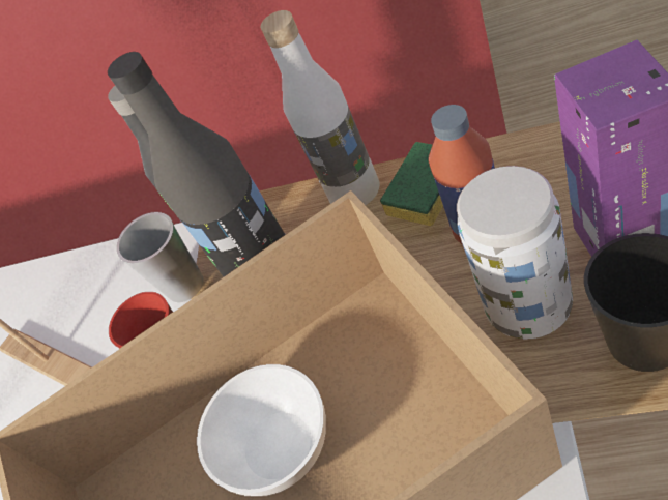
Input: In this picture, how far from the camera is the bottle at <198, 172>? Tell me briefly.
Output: 24.4 inches or so.
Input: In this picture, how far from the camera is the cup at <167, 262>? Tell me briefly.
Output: 29.9 inches or so.
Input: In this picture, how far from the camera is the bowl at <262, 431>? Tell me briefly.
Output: 26.7 inches or so.
